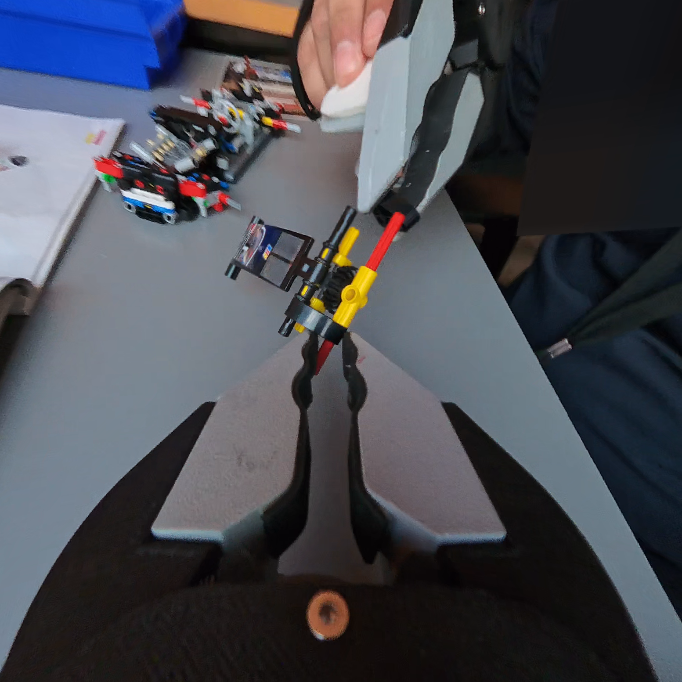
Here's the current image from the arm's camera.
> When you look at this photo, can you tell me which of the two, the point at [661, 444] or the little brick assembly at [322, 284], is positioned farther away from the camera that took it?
the point at [661, 444]
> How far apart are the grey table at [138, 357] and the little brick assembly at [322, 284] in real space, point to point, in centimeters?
approximately 13 cm
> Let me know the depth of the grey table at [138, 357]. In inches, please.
approximately 8 in
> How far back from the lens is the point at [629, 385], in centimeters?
approximately 26 cm
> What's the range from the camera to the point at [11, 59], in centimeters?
approximately 41 cm
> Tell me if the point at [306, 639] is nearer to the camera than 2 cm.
no
